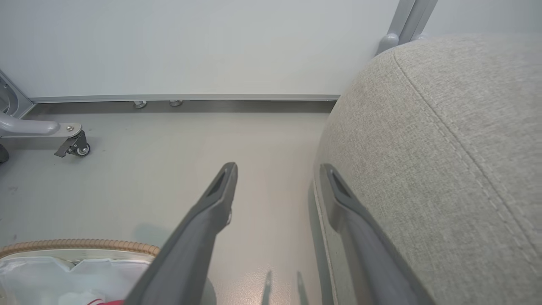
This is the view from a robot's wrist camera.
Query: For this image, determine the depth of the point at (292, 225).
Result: 413 millimeters
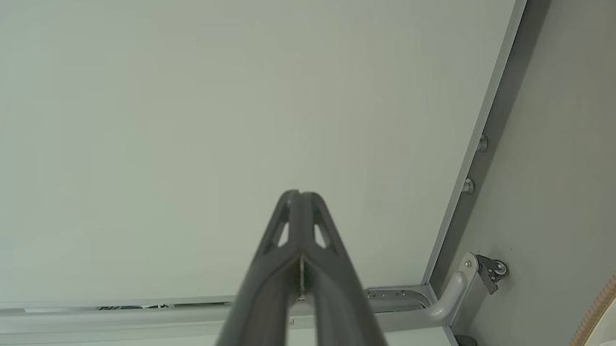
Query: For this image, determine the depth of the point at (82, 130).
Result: 592 millimeters
